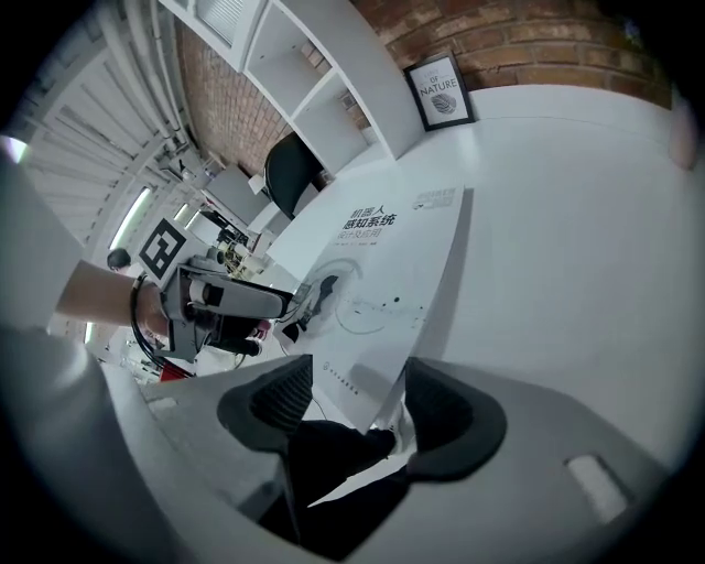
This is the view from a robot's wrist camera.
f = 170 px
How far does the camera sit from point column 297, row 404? 75 mm from the camera.
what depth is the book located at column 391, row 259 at Close to 171 mm.
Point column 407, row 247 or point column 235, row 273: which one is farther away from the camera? Point column 235, row 273 is the farther one.
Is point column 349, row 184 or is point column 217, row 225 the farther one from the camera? That would be point column 217, row 225.
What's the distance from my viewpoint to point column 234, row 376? That's 55 mm.
